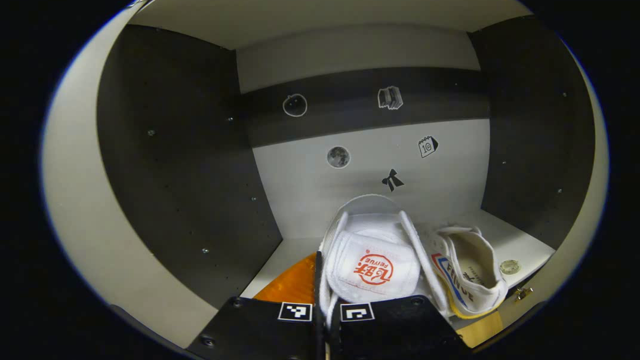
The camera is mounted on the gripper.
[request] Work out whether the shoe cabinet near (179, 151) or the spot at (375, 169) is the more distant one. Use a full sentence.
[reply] In this photo, of the shoe cabinet near (179, 151) and the spot at (375, 169), the more distant one is the spot at (375, 169).
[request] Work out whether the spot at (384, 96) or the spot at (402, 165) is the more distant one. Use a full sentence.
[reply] In this photo, of the spot at (384, 96) and the spot at (402, 165), the more distant one is the spot at (402, 165).
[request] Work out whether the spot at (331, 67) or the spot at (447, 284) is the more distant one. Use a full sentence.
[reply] In this photo, of the spot at (331, 67) and the spot at (447, 284), the more distant one is the spot at (331, 67).
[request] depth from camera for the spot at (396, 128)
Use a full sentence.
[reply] In this image, the depth of the spot at (396, 128) is roughly 11.4 in.
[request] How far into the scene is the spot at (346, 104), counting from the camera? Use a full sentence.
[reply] The spot at (346, 104) appears at a camera distance of 11.1 in.
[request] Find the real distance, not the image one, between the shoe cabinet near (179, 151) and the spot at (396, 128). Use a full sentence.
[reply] The straight-line distance between the shoe cabinet near (179, 151) and the spot at (396, 128) is 12.4 in.
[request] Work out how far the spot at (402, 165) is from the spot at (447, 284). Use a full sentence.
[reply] A straight line from the spot at (402, 165) to the spot at (447, 284) would be 9.3 in long.
